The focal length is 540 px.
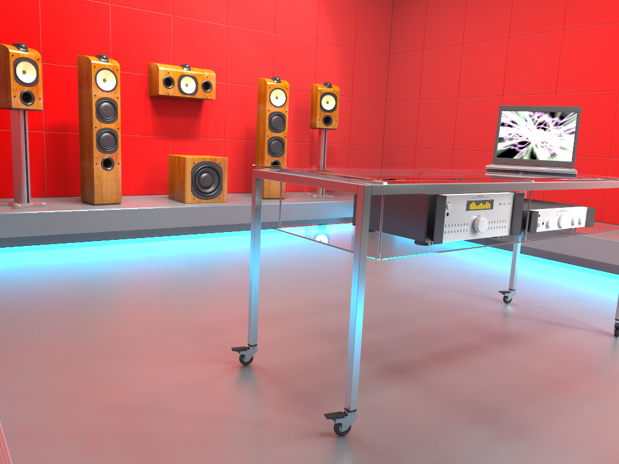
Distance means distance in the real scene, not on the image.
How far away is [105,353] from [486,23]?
4468 millimetres

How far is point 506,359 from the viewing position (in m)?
2.02

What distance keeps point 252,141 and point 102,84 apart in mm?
1643

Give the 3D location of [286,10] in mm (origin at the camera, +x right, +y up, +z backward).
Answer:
(-215, 2099, -5079)

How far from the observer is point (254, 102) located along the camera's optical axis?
5036 millimetres

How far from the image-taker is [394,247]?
157cm

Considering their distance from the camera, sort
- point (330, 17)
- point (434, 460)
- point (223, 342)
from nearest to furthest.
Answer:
point (434, 460), point (223, 342), point (330, 17)

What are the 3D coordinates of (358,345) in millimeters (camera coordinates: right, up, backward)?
(129, -296, -1398)

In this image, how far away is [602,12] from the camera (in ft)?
13.4

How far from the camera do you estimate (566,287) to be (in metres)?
3.12

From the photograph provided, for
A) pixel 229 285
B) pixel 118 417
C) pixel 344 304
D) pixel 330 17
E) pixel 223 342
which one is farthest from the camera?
pixel 330 17

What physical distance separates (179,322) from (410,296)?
3.96 feet

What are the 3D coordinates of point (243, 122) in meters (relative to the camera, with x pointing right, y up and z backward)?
(-0.62, 1.02, -5.01)

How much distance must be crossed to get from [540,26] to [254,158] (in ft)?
8.97

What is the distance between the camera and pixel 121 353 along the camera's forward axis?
1902mm

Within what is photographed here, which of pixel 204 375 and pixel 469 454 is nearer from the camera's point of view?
pixel 469 454

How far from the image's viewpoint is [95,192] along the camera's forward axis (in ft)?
12.4

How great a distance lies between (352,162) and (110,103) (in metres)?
2.81

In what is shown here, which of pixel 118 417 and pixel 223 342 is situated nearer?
pixel 118 417

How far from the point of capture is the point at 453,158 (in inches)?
209

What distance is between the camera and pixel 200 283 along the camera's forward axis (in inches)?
113

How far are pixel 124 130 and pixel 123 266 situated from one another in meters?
1.67

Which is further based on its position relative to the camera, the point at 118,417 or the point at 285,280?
the point at 285,280
